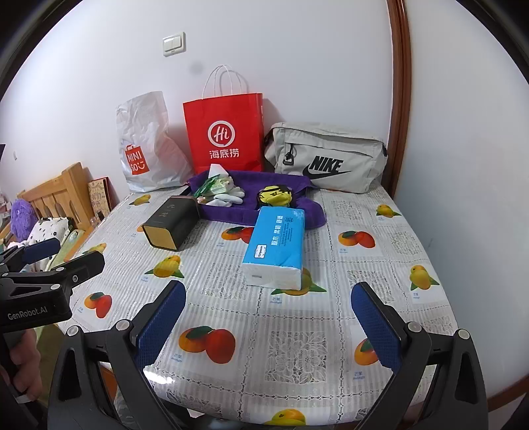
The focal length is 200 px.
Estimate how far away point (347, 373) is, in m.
0.20
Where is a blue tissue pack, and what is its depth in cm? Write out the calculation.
Location: (272, 259)
Edge pixels: (247, 245), (302, 249)
Apparent span = √((302 − 247)² + (249 − 245)²) = 55 px
True span ≈ 8.5 cm
Depth = focal length × true span ÷ apparent span = 200 × 8.5 ÷ 55 = 30.9 cm
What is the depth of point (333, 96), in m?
0.57
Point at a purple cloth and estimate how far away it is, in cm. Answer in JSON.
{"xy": [243, 214], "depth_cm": 44.4}
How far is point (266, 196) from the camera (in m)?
0.49
